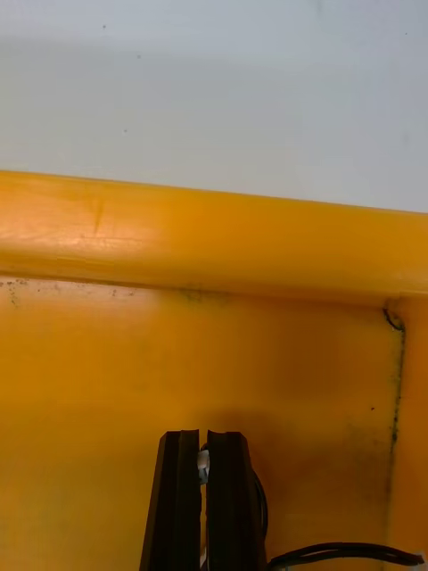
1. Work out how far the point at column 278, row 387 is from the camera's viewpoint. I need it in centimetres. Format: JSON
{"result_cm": 12.8}
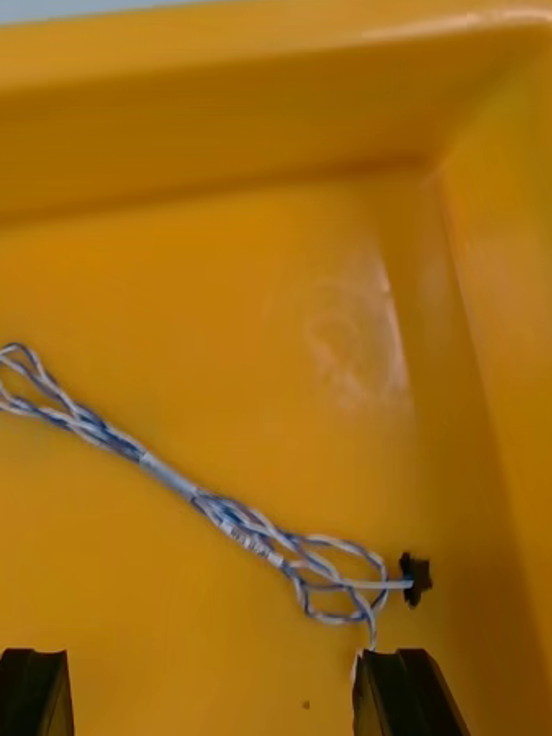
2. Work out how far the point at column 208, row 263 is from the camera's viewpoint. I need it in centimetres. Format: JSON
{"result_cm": 19.9}
